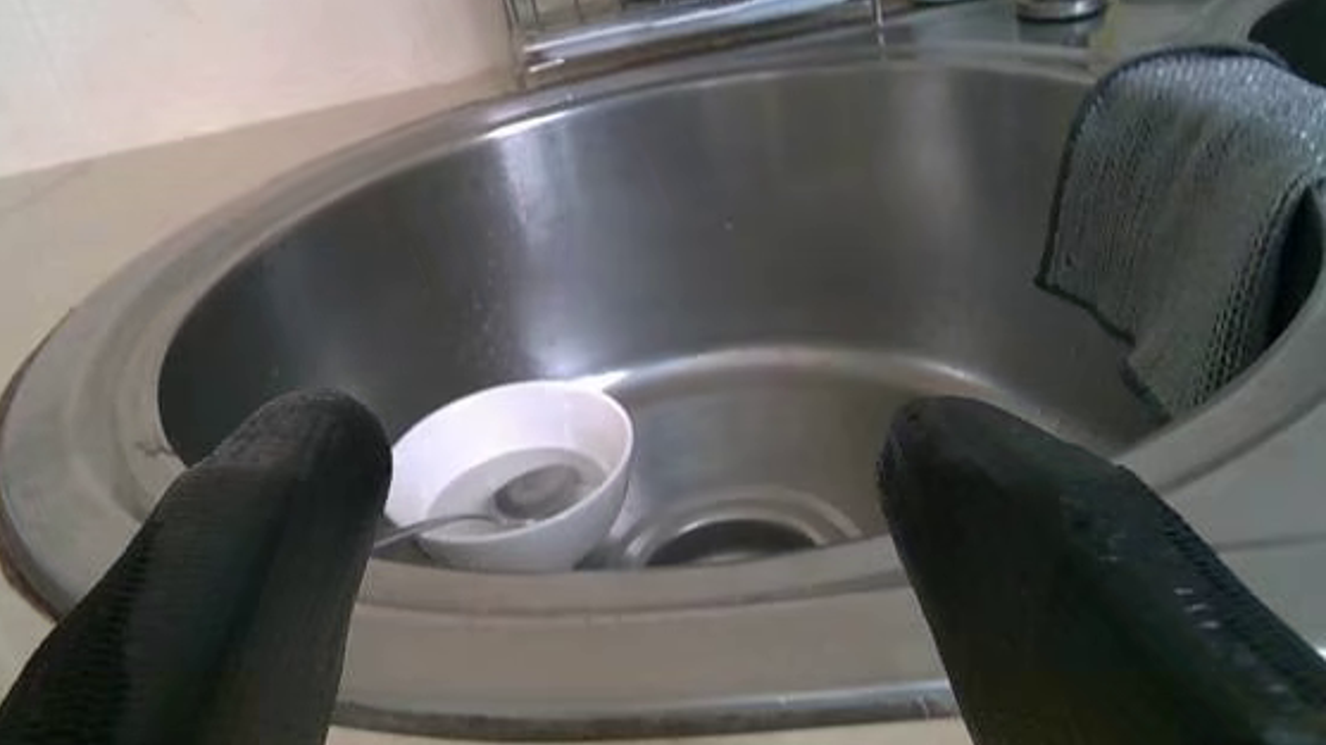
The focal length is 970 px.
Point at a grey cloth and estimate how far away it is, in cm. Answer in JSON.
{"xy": [1196, 148], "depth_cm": 32.2}
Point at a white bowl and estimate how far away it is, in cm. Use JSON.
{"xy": [503, 422], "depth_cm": 48.8}
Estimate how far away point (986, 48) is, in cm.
45.0
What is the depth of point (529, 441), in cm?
48.6
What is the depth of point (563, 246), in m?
0.522
